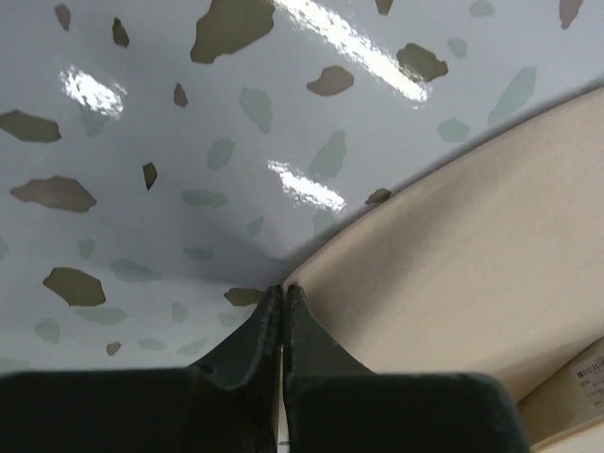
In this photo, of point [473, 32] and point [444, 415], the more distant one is point [473, 32].
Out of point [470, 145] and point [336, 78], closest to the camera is point [336, 78].
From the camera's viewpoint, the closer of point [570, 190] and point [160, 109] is point [160, 109].
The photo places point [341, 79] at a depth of 4.3 inches.
